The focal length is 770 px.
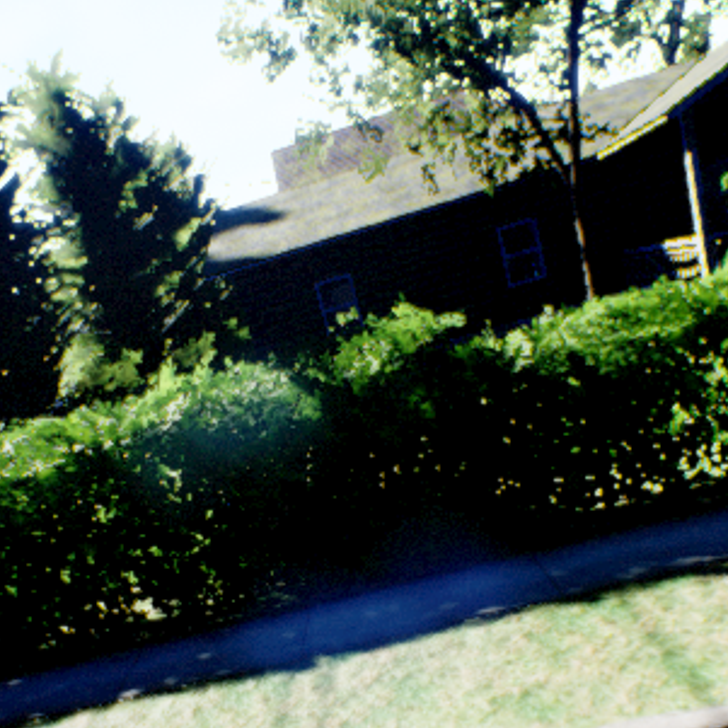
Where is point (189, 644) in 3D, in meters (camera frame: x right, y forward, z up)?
(-1.74, 7.19, -2.80)

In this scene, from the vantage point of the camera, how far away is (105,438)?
747cm

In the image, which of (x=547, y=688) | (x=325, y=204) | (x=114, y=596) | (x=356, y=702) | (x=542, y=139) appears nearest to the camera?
(x=547, y=688)

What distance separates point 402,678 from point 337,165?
4084cm

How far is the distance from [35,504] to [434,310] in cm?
1579

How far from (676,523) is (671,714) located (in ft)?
10.4

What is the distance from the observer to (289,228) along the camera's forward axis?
22.5 meters

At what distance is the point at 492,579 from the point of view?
702 cm

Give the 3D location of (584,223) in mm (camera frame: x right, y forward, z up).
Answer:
(3235, 12696, 1941)

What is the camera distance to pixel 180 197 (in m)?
34.0

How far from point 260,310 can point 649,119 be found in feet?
33.7

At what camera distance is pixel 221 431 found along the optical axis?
24.1 feet

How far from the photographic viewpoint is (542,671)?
5154mm

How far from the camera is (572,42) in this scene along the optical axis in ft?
38.7

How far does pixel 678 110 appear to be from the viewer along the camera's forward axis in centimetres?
1642

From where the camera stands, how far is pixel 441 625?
6.28 m

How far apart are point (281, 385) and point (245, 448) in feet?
2.40

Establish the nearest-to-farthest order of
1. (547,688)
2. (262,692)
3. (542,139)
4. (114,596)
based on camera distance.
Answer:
(547,688), (262,692), (114,596), (542,139)

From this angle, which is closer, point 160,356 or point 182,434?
point 182,434

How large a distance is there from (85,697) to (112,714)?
656 millimetres

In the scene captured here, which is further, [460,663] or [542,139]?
[542,139]

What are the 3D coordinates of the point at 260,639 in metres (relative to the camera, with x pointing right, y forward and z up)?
(-0.99, 6.89, -2.61)

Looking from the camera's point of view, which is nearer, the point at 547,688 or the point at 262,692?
the point at 547,688
